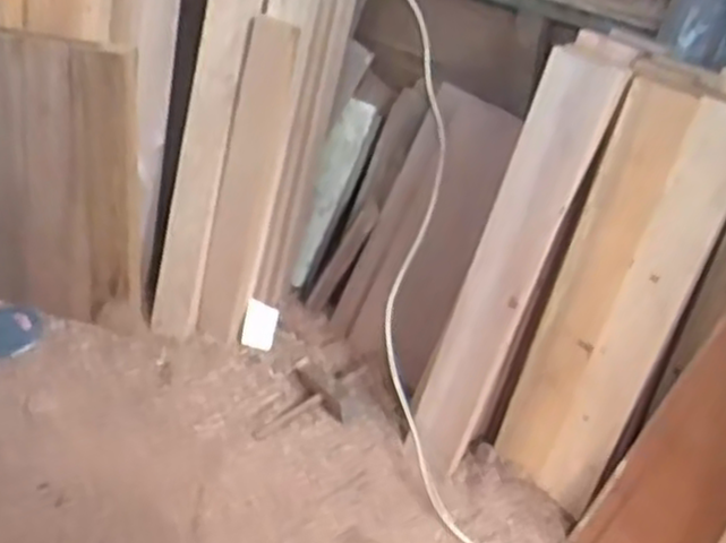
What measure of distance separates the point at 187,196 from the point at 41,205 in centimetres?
31.5

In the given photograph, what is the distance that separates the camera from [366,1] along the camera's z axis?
1.849m

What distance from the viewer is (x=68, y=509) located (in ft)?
5.020

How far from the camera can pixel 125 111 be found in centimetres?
165.4

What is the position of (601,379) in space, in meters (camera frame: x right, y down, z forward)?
(0.392, 0.179, 1.457)

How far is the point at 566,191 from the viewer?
1.396 metres

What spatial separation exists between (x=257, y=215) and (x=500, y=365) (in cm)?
58.1

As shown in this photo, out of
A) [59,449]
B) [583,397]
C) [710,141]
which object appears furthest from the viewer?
[59,449]

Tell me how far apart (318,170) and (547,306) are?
688mm

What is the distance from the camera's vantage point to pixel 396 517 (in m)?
1.520

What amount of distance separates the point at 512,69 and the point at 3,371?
4.006ft

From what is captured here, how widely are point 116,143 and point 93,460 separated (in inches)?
24.28

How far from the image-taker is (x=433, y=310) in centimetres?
166.1

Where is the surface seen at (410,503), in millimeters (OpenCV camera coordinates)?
(83, 414, 1539)

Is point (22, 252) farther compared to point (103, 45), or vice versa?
point (22, 252)

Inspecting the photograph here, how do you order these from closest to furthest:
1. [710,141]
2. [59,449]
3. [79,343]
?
1. [710,141]
2. [59,449]
3. [79,343]

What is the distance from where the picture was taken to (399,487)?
5.109 feet

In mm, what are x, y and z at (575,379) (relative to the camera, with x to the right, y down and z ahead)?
(356, 183, 1480)

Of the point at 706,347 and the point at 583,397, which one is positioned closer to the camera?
the point at 706,347

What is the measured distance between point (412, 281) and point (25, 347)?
0.821 m

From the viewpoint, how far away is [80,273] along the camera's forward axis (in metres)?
1.814

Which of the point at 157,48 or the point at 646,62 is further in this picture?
the point at 157,48

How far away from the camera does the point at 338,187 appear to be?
1.994 meters
